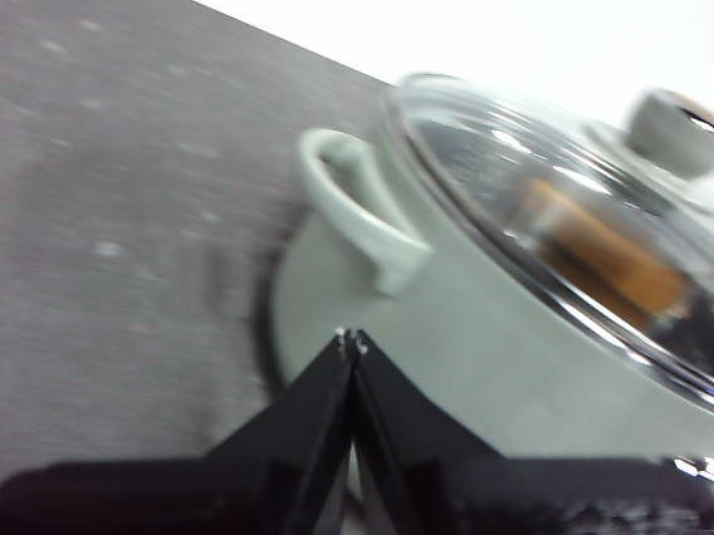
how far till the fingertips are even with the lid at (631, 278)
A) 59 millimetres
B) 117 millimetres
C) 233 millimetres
B
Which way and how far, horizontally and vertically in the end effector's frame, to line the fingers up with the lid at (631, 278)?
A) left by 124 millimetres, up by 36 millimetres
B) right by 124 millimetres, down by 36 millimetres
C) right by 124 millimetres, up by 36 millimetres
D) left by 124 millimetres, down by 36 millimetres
B
